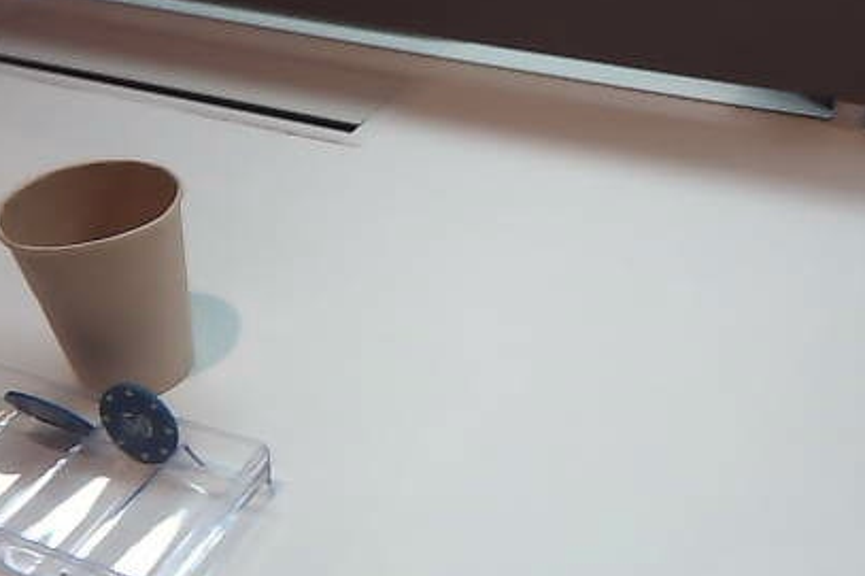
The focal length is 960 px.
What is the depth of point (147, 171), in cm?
44.9
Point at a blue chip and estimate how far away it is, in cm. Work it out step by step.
Location: (141, 424)
Edges: (106, 390), (169, 453)
Size in pixels = √((169 - 106)² + (453 - 390)²) = 89 px
Physical size ≈ 3.7 cm
Distance from the camera = focal length × physical size / size in pixels = 960 × 3.7 / 89 = 39.9 cm
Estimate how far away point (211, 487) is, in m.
0.407
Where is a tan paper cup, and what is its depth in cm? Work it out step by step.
Location: (111, 313)
Edges: (29, 284), (183, 271)
Size in pixels = √((183 - 29)² + (284 - 271)²) = 155 px
Physical size ≈ 6.4 cm
Distance from the camera = focal length × physical size / size in pixels = 960 × 6.4 / 155 = 39.6 cm
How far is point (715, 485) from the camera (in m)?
0.409
